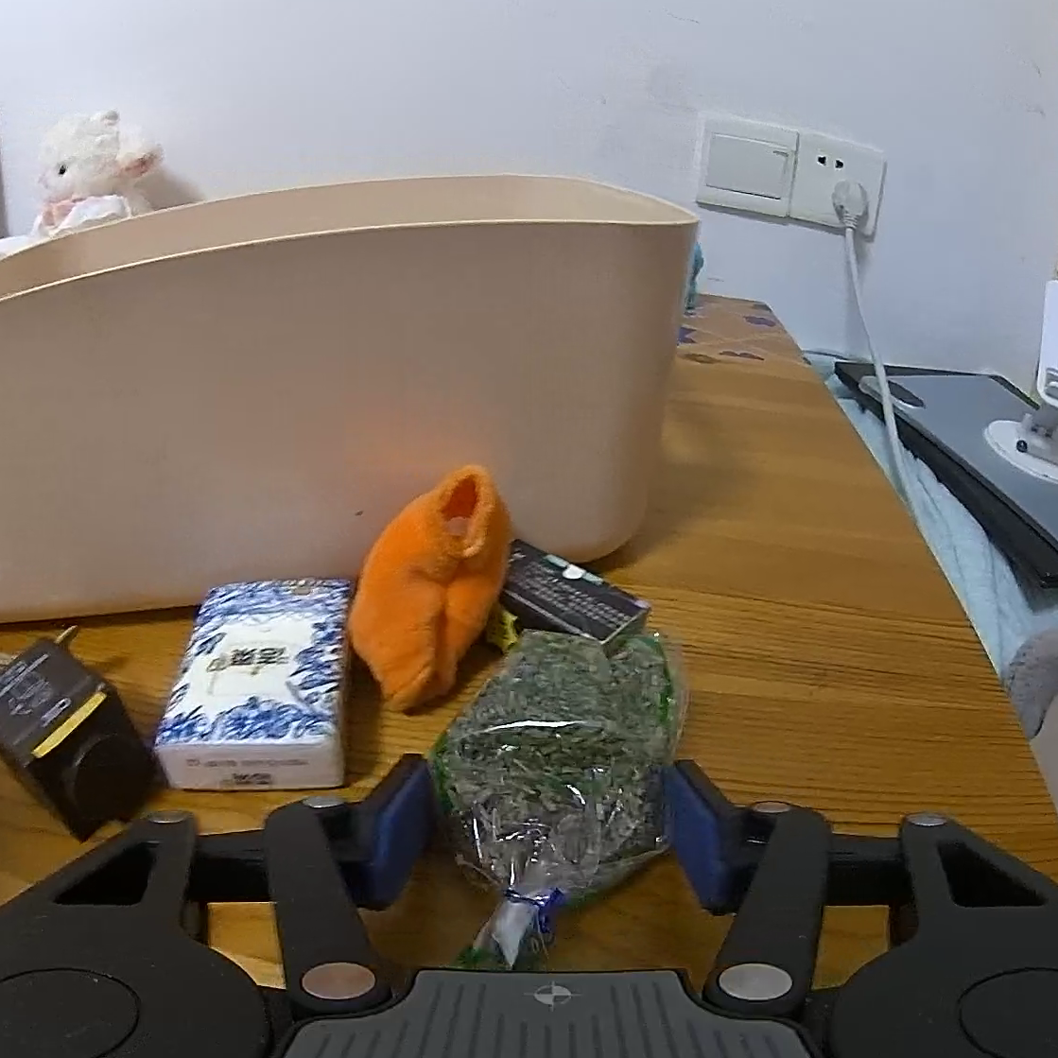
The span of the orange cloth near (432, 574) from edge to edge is 35mm.
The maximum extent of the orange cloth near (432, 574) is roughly 62mm.
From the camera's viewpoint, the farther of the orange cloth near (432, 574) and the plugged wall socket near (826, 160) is the plugged wall socket.
